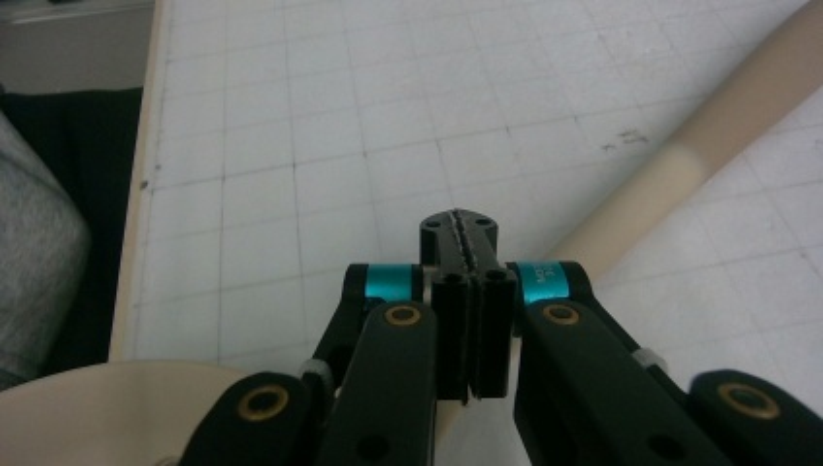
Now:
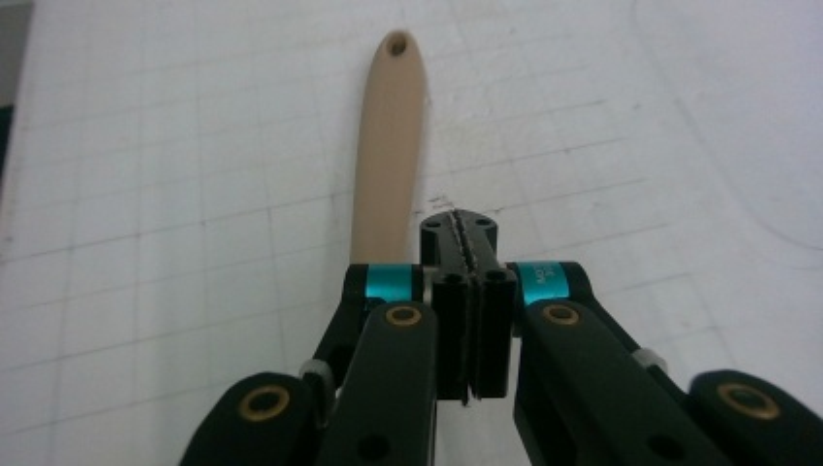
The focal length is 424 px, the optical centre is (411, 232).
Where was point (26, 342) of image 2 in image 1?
[183, 272]
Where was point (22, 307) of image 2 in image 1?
[176, 236]
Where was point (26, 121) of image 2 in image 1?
[169, 54]
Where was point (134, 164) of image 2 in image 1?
[284, 94]
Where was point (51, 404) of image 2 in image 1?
[215, 339]
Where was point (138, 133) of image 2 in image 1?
[285, 65]
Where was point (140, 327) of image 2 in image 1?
[306, 260]
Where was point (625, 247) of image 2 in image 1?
out of view
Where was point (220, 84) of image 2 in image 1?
[367, 19]
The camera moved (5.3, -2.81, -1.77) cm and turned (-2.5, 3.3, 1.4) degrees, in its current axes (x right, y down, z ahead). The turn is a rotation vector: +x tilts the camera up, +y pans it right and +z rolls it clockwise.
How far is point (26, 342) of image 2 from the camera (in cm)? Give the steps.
In image 1: (183, 272)
Lens distortion: small
With the camera's turn undone = (183, 272) rotated by (2.5, -3.3, -1.4) degrees = (152, 260)
Disparity in x = 152 - 26 = 126 px
Pixels from centre = 152 - 411 = -259 px
Depth = (focal length * move right - pixels from centre * move ahead) / disparity = (424 * 5.3 - (-259) * (-1.77)) / 126 = (2247.2 - 458.43) / 126 = 1788.77 / 126 = 14.2 cm
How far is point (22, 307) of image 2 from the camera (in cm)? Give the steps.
In image 1: (176, 236)
Lens distortion: small
With the camera's turn undone = (176, 236) rotated by (2.5, -3.3, -1.4) degrees = (143, 224)
Disparity in x = 143 - 22 = 121 px
Pixels from centre = 143 - 411 = -268 px
Depth = (focal length * move right - pixels from centre * move ahead) / disparity = (424 * 5.3 - (-268) * (-1.77)) / 121 = (2247.2 - 474.36) / 121 = 1772.84 / 121 = 14.7 cm
